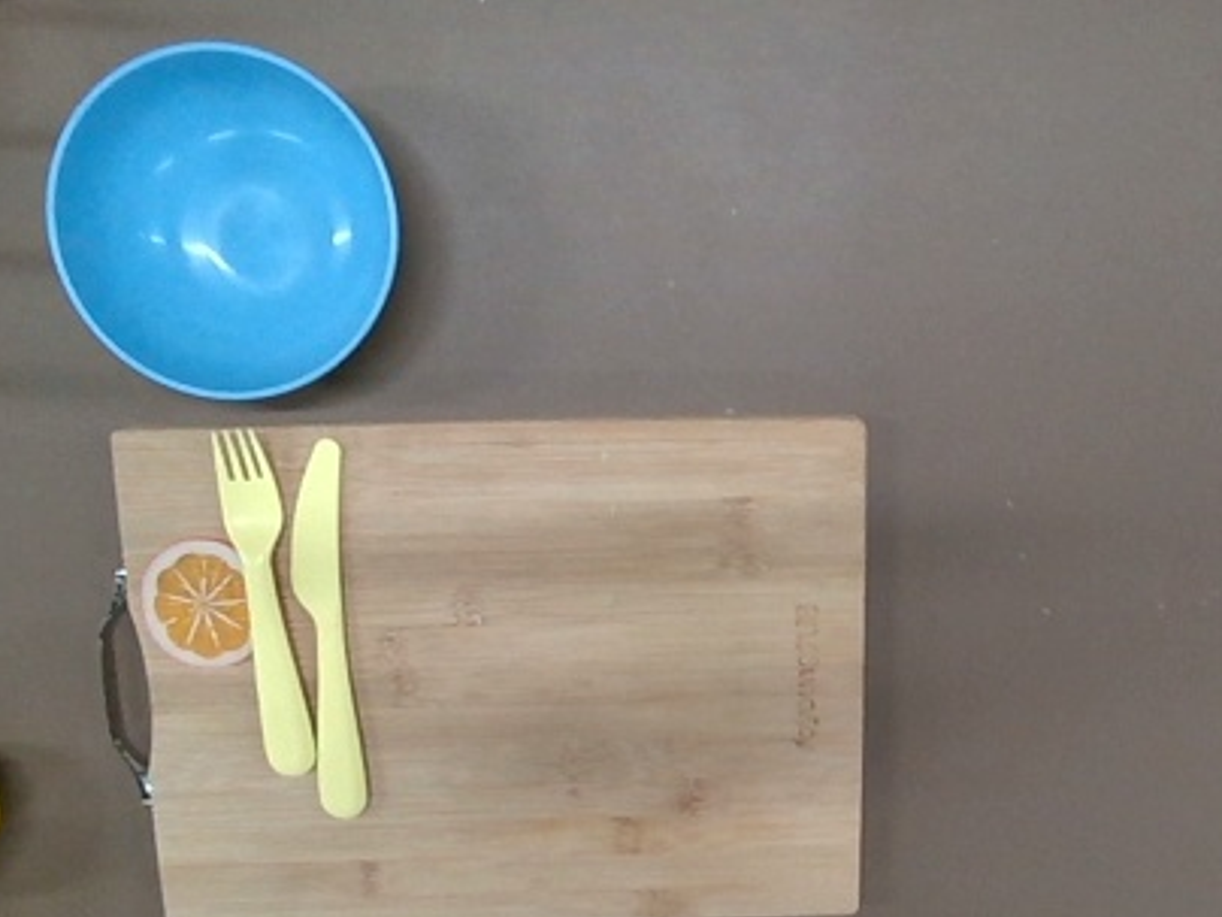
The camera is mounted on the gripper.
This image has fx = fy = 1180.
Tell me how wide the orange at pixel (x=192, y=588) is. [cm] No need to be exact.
5
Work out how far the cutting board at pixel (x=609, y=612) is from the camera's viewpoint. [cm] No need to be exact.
53
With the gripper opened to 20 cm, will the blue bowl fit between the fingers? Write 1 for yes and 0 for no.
1
